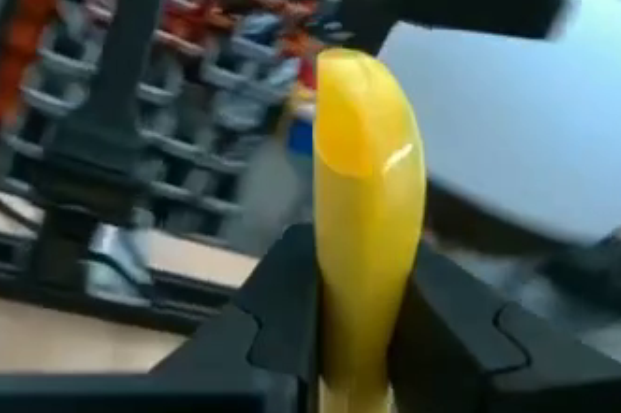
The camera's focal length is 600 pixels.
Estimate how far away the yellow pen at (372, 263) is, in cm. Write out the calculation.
Real size ≈ 1.3 cm
Opposite edges: (317, 263), (414, 263)
Apparent size = 414 - 317 = 97 px
Depth = focal length × real size / apparent size = 600 × 1.3 / 97 = 8.0 cm
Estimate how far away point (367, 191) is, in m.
0.08
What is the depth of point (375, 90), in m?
0.08
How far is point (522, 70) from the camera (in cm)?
34.9
